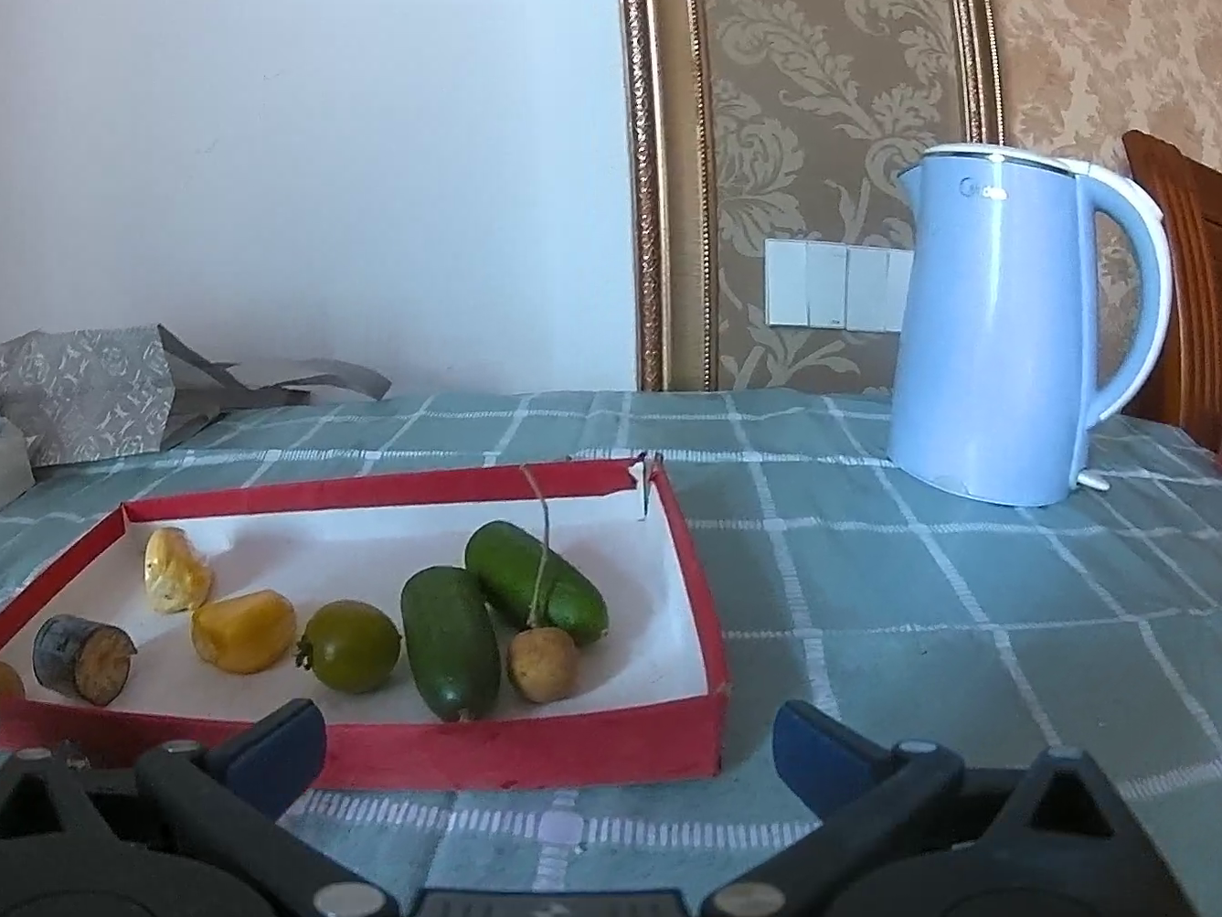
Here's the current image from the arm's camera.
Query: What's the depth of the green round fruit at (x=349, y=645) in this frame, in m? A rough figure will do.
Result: I'd say 0.24 m.
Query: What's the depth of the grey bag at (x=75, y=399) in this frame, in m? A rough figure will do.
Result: I'd say 0.53 m.
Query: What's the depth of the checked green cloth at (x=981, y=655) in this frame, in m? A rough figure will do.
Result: I'd say 0.24 m.
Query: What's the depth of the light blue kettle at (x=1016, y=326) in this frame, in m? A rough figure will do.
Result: I'd say 0.34 m.
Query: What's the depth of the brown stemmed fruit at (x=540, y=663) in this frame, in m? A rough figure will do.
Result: I'd say 0.23 m.
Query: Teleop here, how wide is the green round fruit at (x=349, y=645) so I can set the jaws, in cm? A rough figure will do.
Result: About 4 cm.
